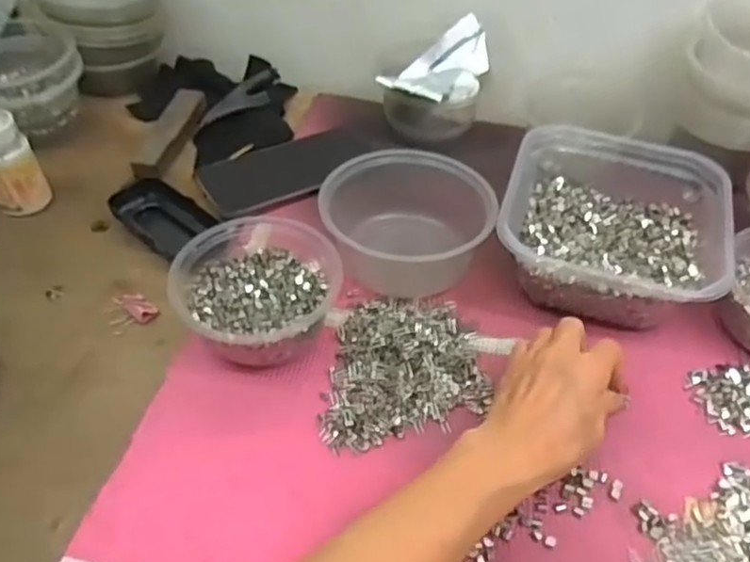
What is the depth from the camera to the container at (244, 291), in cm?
48.7
